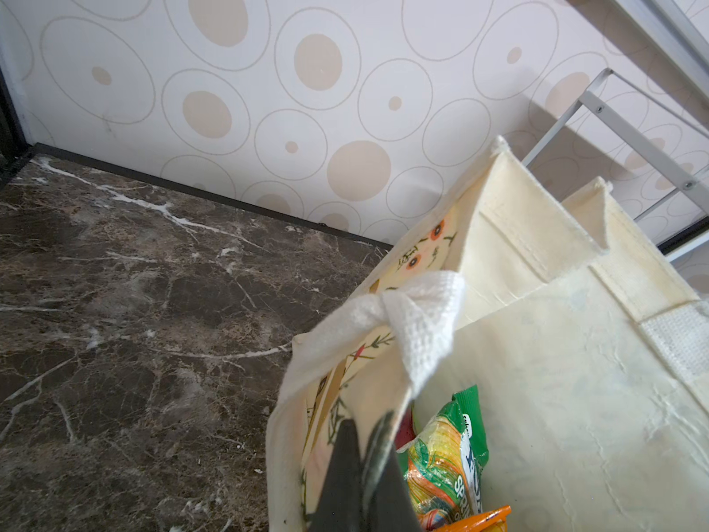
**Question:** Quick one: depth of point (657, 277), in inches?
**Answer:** Depth: 6.8 inches.

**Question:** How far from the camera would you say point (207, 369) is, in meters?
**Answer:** It's about 0.310 meters away.

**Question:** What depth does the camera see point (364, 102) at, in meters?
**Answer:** It's 0.405 meters away.

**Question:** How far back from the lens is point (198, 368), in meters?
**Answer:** Depth: 0.308 meters.

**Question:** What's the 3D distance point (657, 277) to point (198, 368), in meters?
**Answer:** 0.377 meters or so.

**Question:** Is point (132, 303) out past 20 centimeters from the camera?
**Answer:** Yes

